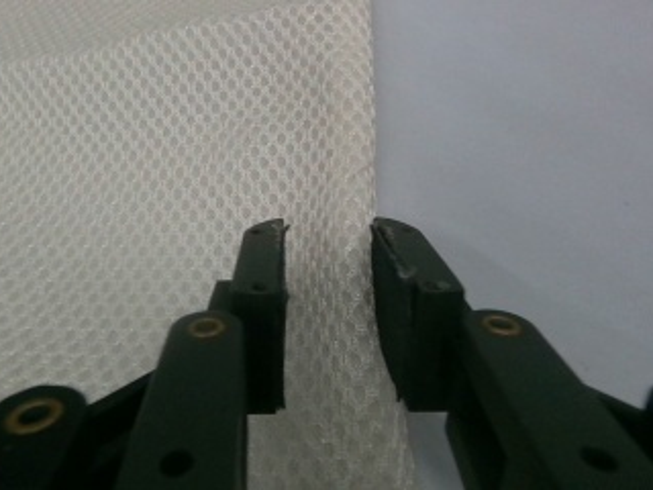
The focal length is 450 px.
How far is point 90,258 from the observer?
0.382 ft

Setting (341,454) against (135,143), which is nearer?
(341,454)

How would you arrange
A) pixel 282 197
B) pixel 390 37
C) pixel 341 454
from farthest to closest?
1. pixel 390 37
2. pixel 282 197
3. pixel 341 454

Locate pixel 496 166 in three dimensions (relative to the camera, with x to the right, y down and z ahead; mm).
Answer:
(48, -22, 129)

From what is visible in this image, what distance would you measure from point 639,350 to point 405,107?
0.293ft

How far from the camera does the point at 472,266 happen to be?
4.61 inches

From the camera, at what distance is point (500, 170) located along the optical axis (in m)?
0.128

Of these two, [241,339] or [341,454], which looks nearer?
[241,339]

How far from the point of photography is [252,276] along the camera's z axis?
0.077m

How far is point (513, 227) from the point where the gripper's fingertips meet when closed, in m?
0.049

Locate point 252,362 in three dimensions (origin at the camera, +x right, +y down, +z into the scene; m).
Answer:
(-0.013, 0.020, 0.074)

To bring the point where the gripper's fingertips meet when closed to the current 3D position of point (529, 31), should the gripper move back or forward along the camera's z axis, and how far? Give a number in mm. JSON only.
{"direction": "forward", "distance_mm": 36}

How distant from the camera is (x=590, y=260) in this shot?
0.380ft

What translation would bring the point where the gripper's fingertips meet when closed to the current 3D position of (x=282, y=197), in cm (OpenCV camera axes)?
(-1.4, -1.9, 0.3)

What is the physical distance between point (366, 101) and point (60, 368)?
102mm

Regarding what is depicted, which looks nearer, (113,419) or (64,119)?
(113,419)

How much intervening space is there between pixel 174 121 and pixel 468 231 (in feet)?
0.301

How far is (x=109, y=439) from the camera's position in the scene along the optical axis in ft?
0.198

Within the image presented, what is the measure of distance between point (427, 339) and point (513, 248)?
5.6 cm

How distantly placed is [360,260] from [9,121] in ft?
0.423

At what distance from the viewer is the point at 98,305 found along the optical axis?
10.8 cm

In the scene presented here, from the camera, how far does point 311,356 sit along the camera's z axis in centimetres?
9.7

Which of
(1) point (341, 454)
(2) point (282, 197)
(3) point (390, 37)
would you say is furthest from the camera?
(3) point (390, 37)

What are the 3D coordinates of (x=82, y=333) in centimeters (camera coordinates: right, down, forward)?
(-5.9, 2.1, 10.4)

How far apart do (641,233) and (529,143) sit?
3.7 cm

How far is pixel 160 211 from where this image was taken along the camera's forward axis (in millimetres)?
121

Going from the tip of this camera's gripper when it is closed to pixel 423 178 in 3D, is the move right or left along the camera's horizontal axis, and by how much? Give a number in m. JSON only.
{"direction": "right", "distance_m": 0.025}
